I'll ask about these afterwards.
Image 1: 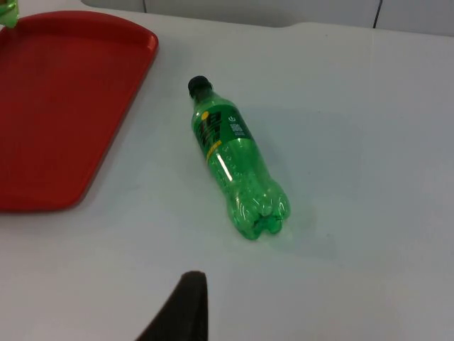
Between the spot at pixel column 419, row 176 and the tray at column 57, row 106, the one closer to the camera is the spot at pixel column 419, row 176.
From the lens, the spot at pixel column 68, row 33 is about 28 inches away.
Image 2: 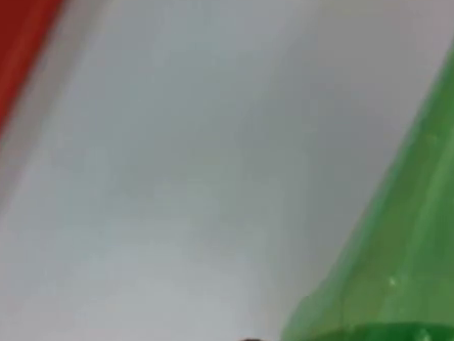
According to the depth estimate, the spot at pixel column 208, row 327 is 10 inches from the camera.
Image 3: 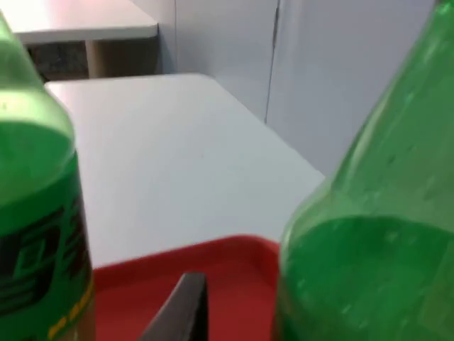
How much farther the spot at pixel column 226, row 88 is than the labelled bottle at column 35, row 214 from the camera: 21 inches.
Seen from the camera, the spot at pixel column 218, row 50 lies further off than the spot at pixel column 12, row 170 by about 21 inches.
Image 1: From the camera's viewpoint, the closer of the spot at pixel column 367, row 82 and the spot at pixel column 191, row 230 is the spot at pixel column 191, row 230.
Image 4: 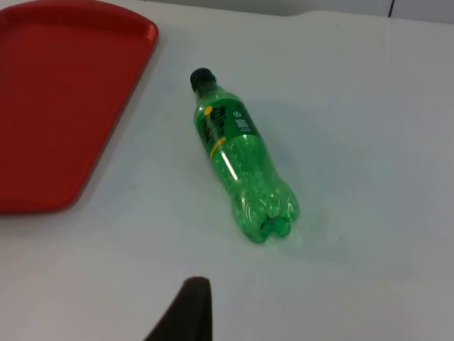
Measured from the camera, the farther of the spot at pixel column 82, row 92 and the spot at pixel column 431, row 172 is the spot at pixel column 82, row 92.
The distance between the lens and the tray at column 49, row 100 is 23 inches.
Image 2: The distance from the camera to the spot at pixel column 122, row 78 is 9 inches.
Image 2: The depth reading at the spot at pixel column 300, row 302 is 10 inches.
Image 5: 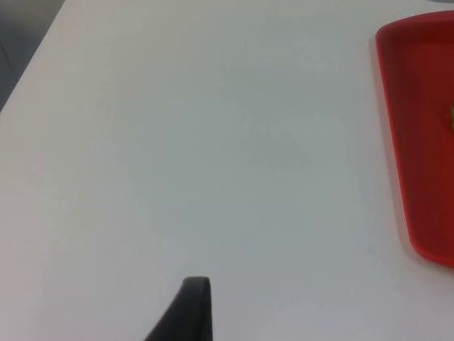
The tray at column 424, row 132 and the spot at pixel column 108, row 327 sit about 15 inches from each other.
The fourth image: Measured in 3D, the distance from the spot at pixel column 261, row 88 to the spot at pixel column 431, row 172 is 9 inches.
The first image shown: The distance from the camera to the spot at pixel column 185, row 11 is 30 inches.
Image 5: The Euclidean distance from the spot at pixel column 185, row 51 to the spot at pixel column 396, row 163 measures 12 inches.
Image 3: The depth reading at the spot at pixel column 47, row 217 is 5 inches.
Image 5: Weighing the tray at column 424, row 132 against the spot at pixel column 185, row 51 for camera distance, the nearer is the tray at column 424, row 132.
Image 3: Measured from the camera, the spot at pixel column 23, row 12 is 38 inches away.
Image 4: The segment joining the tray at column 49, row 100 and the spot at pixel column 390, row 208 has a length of 17 inches.
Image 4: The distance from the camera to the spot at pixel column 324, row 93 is 24 inches.
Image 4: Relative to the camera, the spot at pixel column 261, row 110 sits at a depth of 23 inches.
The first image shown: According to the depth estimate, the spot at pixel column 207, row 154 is 19 inches from the camera.
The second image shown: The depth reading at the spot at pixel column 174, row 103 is 9 inches.
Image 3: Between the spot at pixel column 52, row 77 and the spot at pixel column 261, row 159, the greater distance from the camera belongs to the spot at pixel column 52, row 77.
